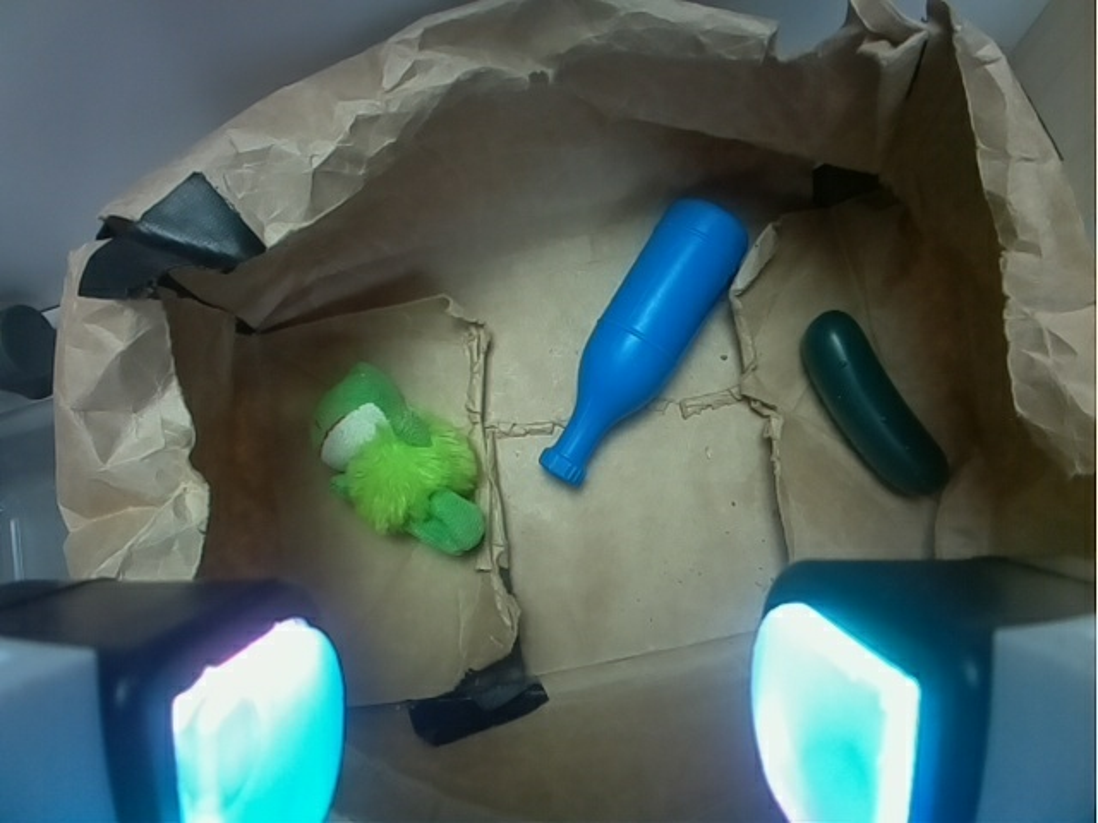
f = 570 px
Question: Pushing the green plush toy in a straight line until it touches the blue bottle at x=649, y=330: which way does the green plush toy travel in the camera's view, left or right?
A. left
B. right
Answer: B.

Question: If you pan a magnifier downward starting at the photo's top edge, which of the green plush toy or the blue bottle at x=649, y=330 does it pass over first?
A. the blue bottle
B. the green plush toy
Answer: A.

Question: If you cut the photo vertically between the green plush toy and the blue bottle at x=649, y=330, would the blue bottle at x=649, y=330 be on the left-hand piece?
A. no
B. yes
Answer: A.

